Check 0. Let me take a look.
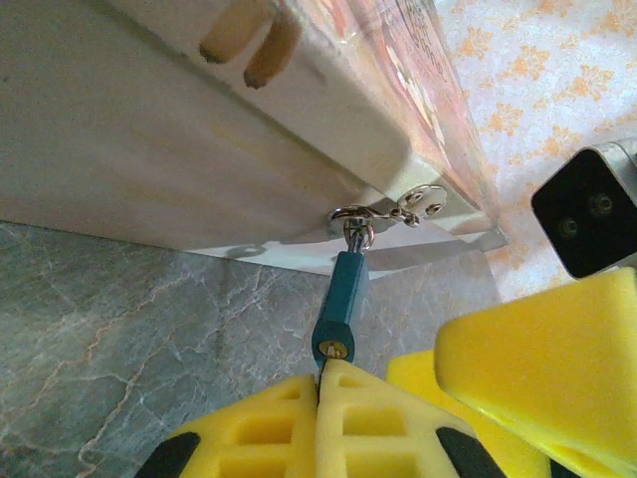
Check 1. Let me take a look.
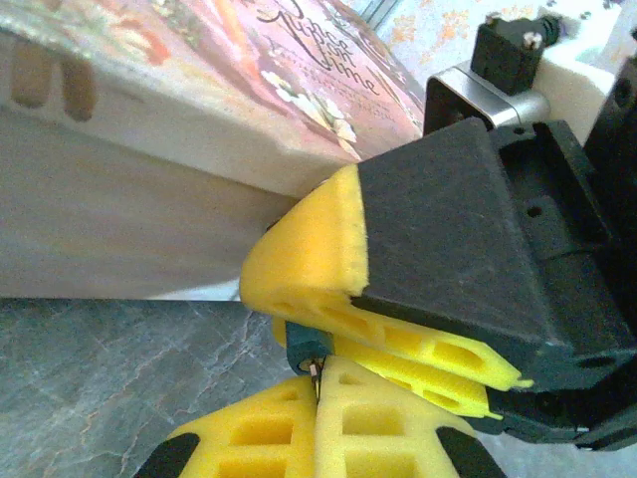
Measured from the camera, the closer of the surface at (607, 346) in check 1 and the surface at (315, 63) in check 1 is the surface at (607, 346) in check 1.
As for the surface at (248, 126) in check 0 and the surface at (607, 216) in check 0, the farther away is the surface at (607, 216) in check 0.
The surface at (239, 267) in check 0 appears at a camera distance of 15.2 centimeters.
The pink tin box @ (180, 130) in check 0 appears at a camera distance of 7.1 centimeters.
